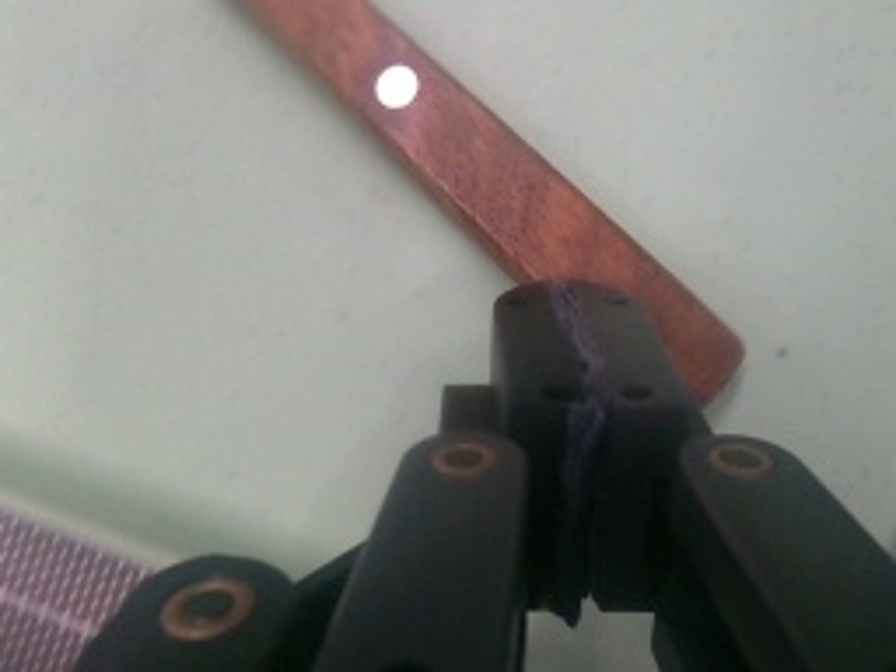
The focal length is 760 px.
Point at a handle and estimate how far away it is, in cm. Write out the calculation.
Location: (502, 173)
Edge pixels: (456, 222), (526, 144)
Size in pixels = sqrt((526 - 456)^2 + (222 - 144)^2) = 105 px
Physical size: about 1.5 cm
Depth = focal length * physical size / size in pixels = 760 * 1.5 / 105 = 10.9 cm
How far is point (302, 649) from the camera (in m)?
0.064
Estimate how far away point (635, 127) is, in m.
0.114
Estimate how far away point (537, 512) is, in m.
0.087
